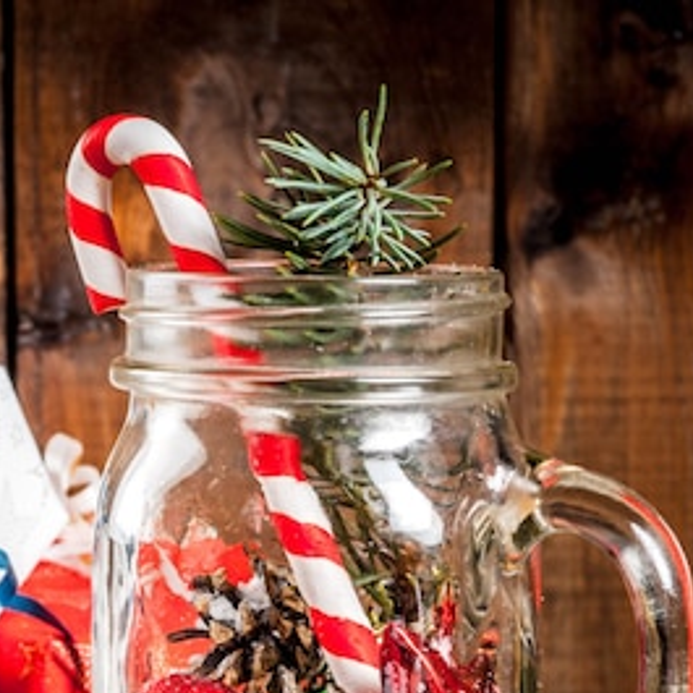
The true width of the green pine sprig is 0.048 m.
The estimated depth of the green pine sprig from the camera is 0.654 m.
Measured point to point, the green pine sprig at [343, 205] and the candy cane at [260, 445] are 0.054 m apart.
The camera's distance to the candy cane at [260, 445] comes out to 0.651 m.
